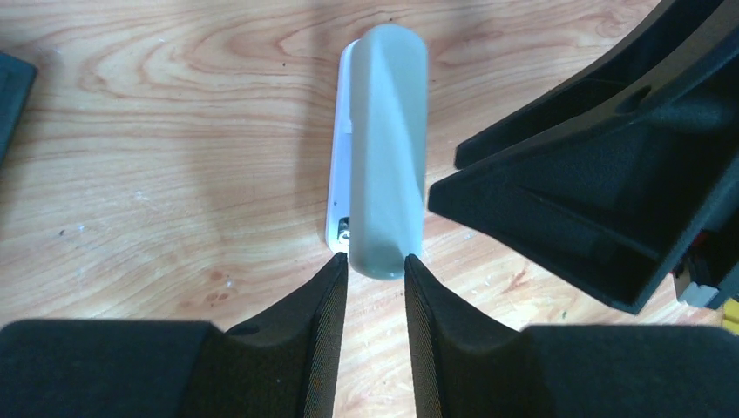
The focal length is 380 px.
### Quick one: depth of point (681, 192)? Tell me briefly.
10 cm, roughly.

### How far does the camera sit from point (288, 129)? Tell me briefly.
That's 18 cm.

### distance from point (288, 129) to point (573, 277)? Tell me briefly.
They're about 13 cm apart.

### How far away does point (552, 255) sit from the point where this was shot? Tell me briefly.
It's 13 cm away.

### Q: distance between point (524, 188) and point (681, 192)? Tell me briefly.
Somewhere around 4 cm.

### Guess how far point (680, 205) is from the lens. Tell me briefly.
10 cm.

### What's the z-distance of point (573, 277) from the camera? Tell me briefly.
Around 13 cm.

### How much is the distance from point (552, 255) to point (620, 315)? Tell me briefly.
It comes to 26 cm.

